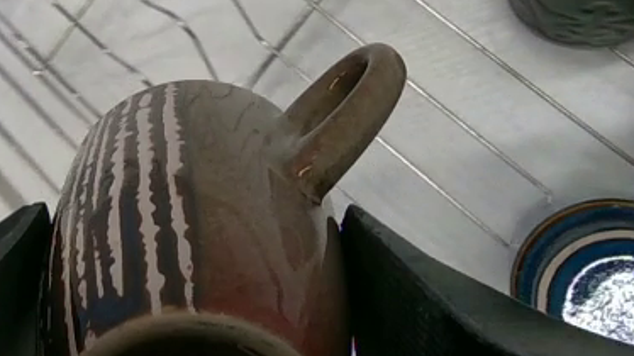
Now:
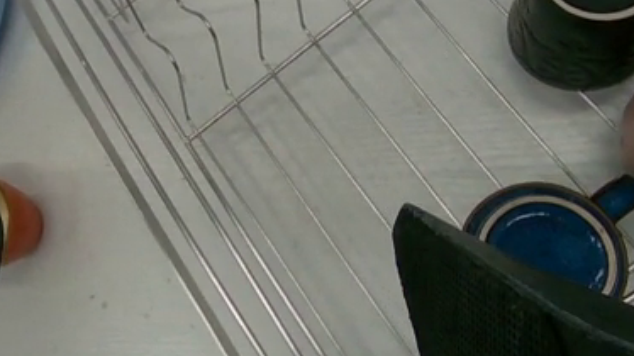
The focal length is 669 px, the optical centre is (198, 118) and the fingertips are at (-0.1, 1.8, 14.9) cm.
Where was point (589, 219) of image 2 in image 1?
out of view
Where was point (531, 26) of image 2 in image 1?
out of view
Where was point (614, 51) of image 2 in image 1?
out of view
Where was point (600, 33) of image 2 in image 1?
out of view
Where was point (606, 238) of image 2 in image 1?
out of view
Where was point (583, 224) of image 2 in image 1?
out of view
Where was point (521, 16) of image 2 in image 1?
out of view
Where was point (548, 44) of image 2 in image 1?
[565, 13]
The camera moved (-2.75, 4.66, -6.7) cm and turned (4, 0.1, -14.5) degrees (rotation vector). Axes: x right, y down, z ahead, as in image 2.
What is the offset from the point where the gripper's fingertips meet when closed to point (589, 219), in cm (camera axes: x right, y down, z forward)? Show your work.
Match in image 1: out of view, so can't triangulate
Depth by eye ≈ 25.4 cm
Right of the camera ≈ 15.0 cm
Down from the camera ≈ 3.9 cm
Offset = (right, down, depth) − fingertips = (15.0, 3.9, 25.4) − (-0.1, 1.8, 14.9) = (15.1, 2.1, 10.5) cm
Between the fingers? no
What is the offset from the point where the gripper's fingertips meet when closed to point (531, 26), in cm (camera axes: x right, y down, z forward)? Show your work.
Match in image 1: out of view, so can't triangulate
Depth by eye ≈ 30.4 cm
Right of the camera ≈ 15.3 cm
Down from the camera ≈ -4.3 cm
Offset = (right, down, depth) − fingertips = (15.3, -4.3, 30.4) − (-0.1, 1.8, 14.9) = (15.4, -6.1, 15.5) cm
Between the fingers? no
